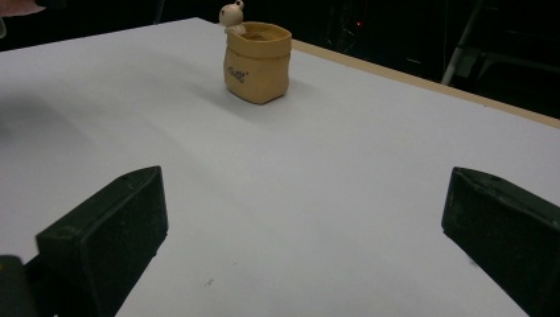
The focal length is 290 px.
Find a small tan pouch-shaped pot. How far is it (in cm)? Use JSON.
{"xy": [259, 49], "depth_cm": 31.1}
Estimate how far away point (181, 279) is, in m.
0.178
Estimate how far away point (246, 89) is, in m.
0.344
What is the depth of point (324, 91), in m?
0.387
